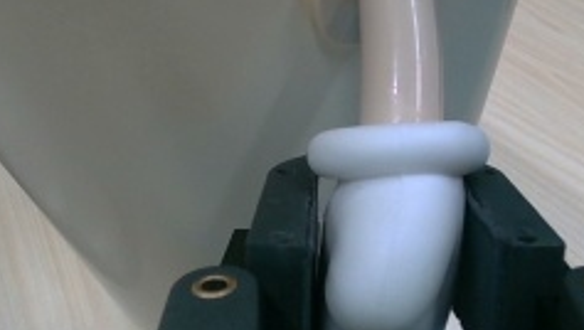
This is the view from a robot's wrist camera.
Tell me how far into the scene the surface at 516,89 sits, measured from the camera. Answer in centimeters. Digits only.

40.3

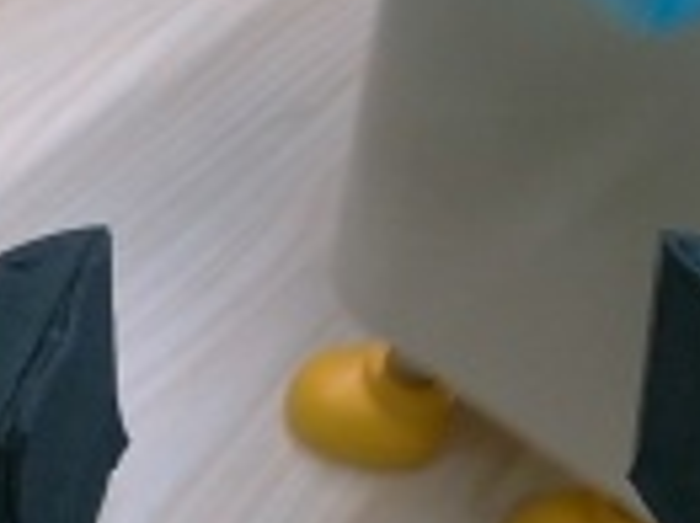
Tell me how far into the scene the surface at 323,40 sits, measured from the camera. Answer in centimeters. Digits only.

46.0

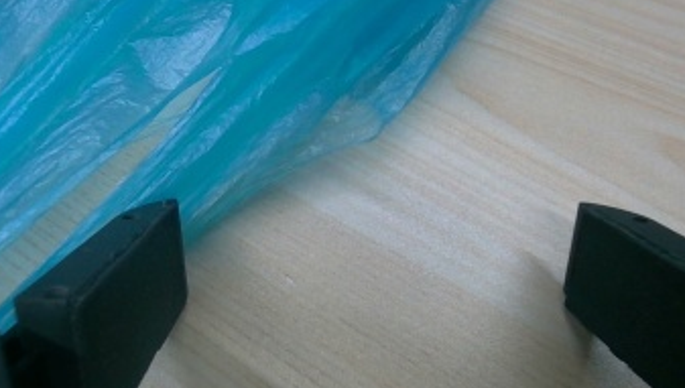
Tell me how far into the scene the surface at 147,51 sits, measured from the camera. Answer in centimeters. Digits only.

13.0

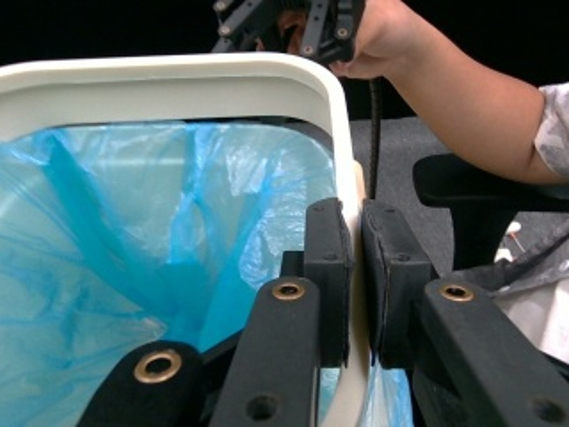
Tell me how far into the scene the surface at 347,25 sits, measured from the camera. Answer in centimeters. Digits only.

21.9

